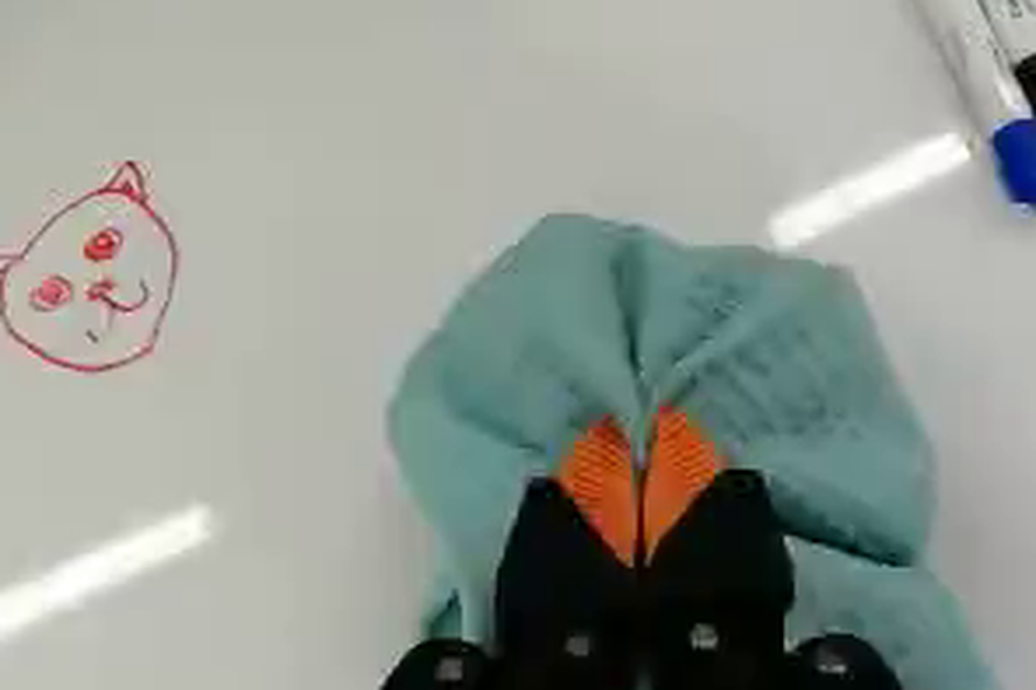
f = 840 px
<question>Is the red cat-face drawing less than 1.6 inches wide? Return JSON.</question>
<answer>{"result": false}</answer>
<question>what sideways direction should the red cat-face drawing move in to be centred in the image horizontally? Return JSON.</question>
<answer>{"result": "right"}</answer>
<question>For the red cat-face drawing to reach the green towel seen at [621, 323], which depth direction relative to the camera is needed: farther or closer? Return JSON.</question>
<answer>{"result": "closer"}</answer>
